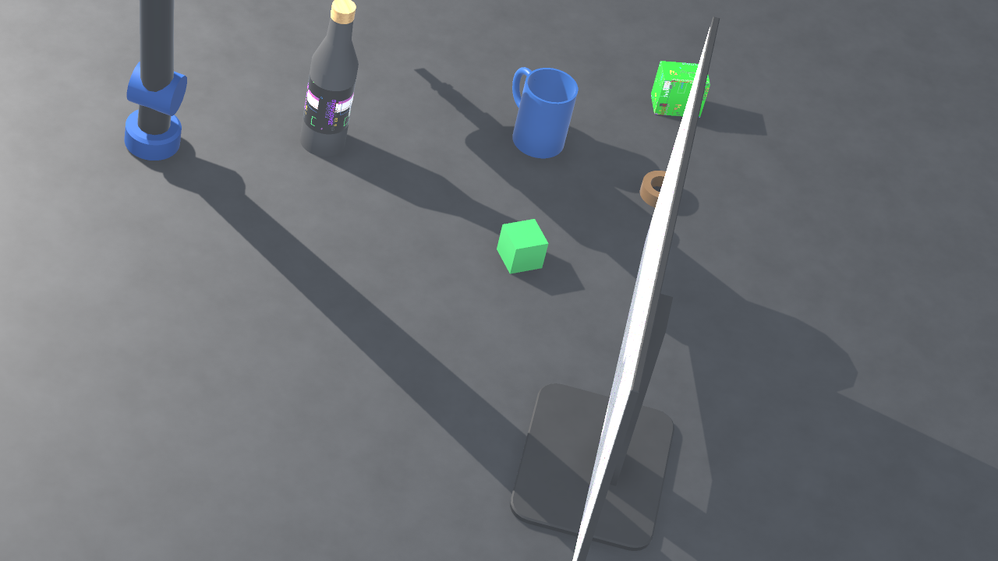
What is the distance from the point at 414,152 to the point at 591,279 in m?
0.304

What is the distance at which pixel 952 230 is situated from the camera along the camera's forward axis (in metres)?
3.239

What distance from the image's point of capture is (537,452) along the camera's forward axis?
2.829 m

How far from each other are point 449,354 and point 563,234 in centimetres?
27.4

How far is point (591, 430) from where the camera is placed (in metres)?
2.867

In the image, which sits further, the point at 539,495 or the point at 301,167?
the point at 301,167

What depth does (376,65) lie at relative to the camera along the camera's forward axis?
327.3 cm

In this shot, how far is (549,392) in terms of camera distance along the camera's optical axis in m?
2.898

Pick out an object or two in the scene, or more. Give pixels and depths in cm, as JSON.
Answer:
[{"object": "monitor", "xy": [582, 412], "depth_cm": 288.5}, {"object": "box", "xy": [674, 88], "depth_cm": 326.8}]

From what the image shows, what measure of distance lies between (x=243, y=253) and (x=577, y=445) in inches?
19.30

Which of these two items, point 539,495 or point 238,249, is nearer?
point 539,495

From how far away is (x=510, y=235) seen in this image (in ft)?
9.919

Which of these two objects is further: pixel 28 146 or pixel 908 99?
pixel 908 99

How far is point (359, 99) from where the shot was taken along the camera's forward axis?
126.79 inches

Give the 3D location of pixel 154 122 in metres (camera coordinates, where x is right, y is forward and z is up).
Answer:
(-0.436, 3.040, 0.200)

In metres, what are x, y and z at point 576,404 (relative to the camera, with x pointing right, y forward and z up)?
(0.093, 2.892, -0.150)

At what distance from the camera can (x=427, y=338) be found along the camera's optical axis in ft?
9.643

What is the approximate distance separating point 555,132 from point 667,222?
70.3 centimetres
